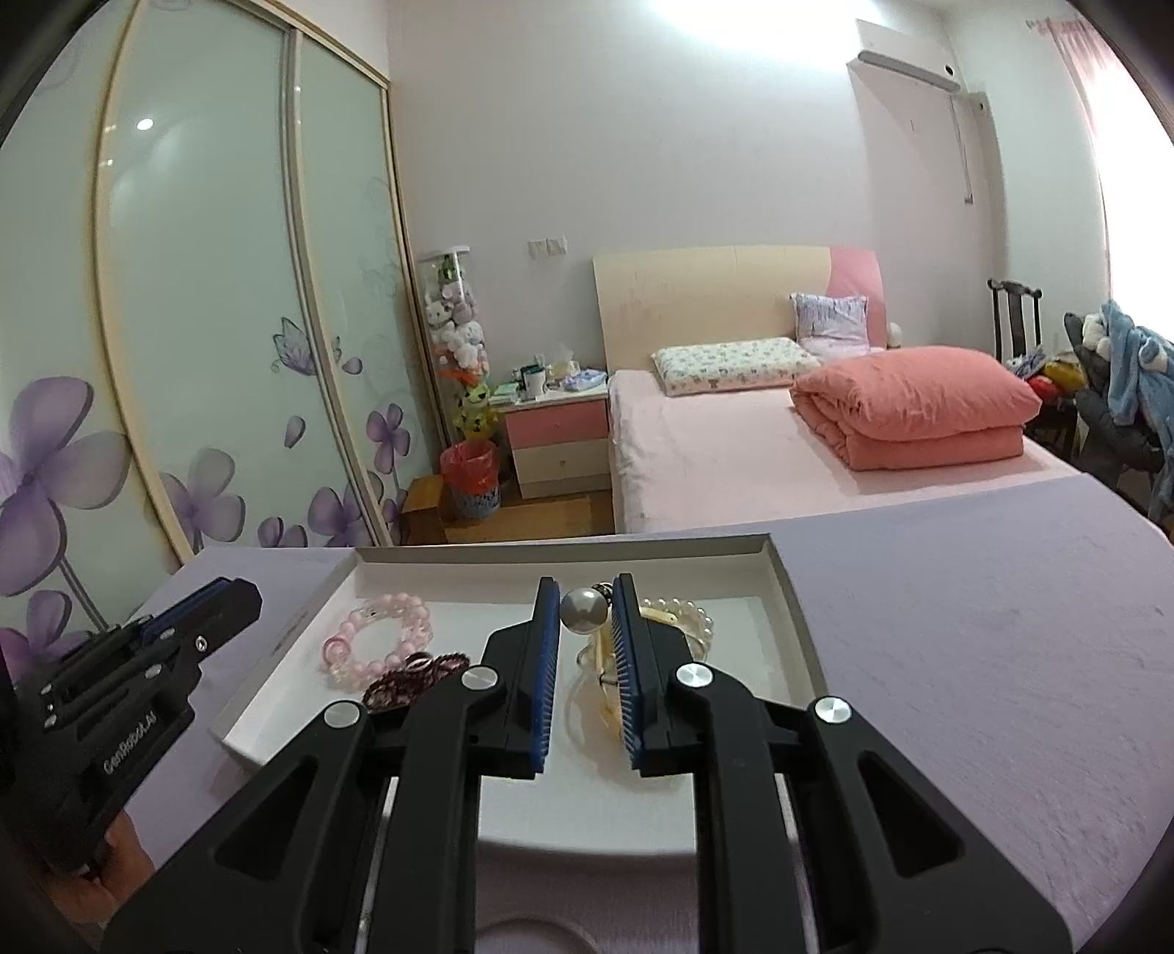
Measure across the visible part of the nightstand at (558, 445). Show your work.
True span ≈ 47.3 cm
Edges: (550, 391), (566, 494)
Span in the image = sqrt((566 - 550)^2 + (494 - 391)^2) = 104 px
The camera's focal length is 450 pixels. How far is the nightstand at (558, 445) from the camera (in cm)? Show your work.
Depth = focal length * true span / span in the image = 450 * 47.3 / 104 = 204.7 cm
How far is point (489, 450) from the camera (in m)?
2.048
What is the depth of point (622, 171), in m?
1.789
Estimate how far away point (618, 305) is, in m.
2.002
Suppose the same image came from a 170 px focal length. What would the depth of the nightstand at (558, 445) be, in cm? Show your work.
Depth = focal length * true span / span in the image = 170 * 47.3 / 104 = 77.3 cm
